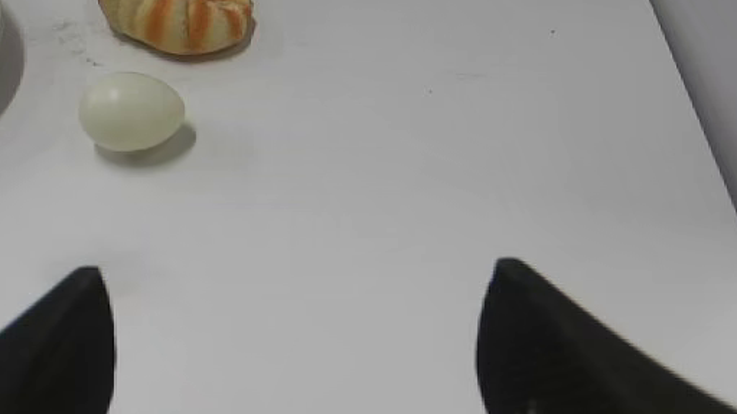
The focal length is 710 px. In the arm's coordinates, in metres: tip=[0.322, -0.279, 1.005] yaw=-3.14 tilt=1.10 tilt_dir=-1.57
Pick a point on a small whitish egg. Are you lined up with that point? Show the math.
Small whitish egg: at (134, 113)
Going straight down, the gripper lands: below the picture
Error right in the picture ≈ -0.089 m
Error up in the picture ≈ 0.220 m
Picture right, in the arm's axes = (cos(yaw), sin(yaw)) = (cos(-3.14), sin(-3.14)) = (-1.000, -0.002)
Picture up, in the arm's axes = (-sin(yaw), cos(yaw)) = (0.002, -1.000)
Move = error right × picture right + error up × picture up = -0.089 × (-1.000, -0.002) + 0.220 × (0.002, -1.000) = (0.089, -0.220) m
New position = tip + move = (0.322, -0.279) + (0.089, -0.220) = (0.411, -0.499) m
Distance to move = √(0.089² + (-0.220)²) = 0.237 m
Lined up (within 0.02 m)? 0.237 ≥ 0.02, so no
